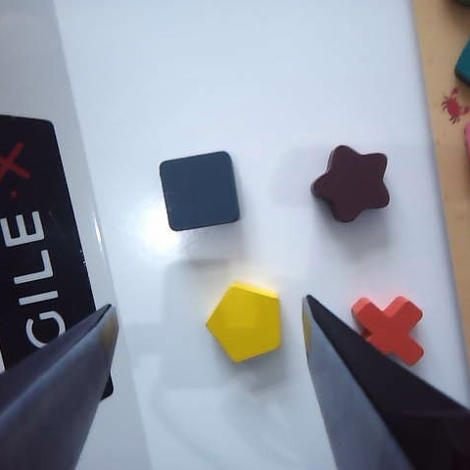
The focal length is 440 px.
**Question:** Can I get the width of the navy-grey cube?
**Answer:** 0.032 m

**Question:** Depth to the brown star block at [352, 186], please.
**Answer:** 0.191 m

